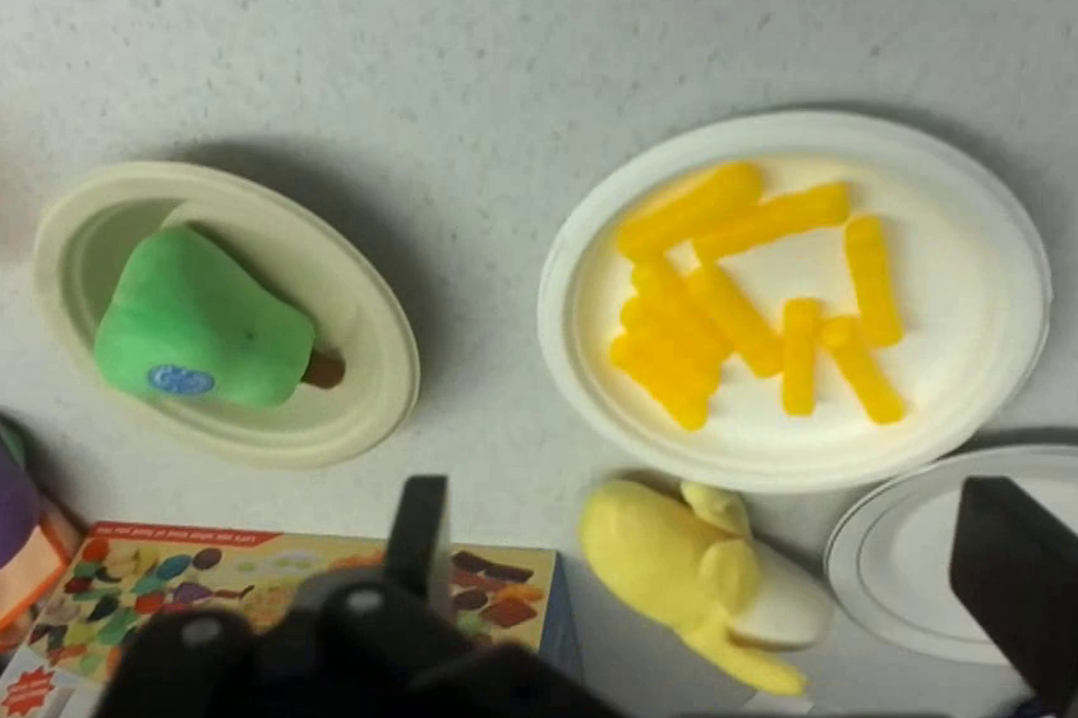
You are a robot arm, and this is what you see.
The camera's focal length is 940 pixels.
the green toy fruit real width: 7.9 cm
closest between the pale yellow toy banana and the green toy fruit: the green toy fruit
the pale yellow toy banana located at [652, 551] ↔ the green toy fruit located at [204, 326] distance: 20.7 cm
